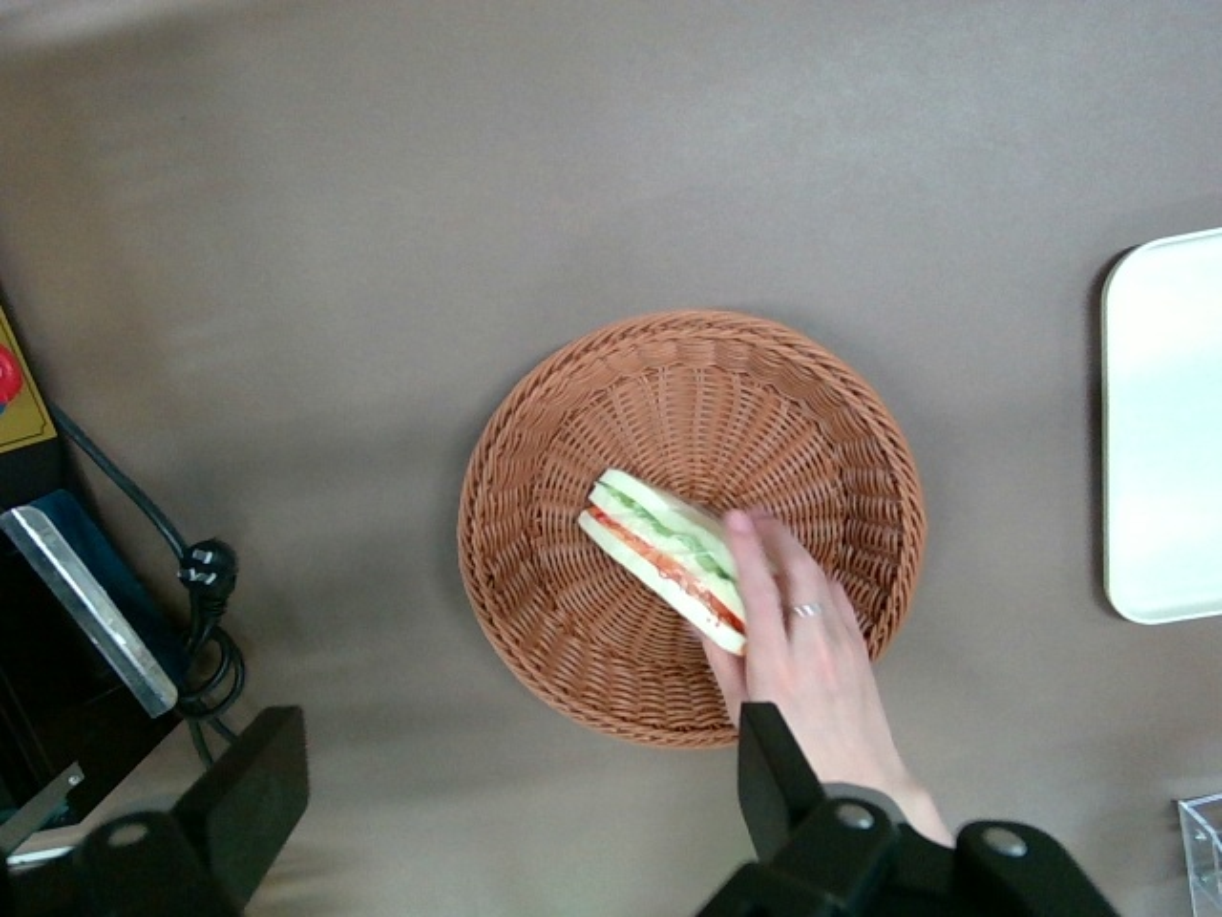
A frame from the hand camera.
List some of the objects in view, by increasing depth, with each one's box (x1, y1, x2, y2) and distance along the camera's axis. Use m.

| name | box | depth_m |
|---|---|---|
| white tray | [1102, 229, 1222, 625] | 0.472 |
| red emergency stop button | [0, 346, 23, 411] | 0.473 |
| brown wicker basket | [458, 311, 924, 747] | 0.488 |

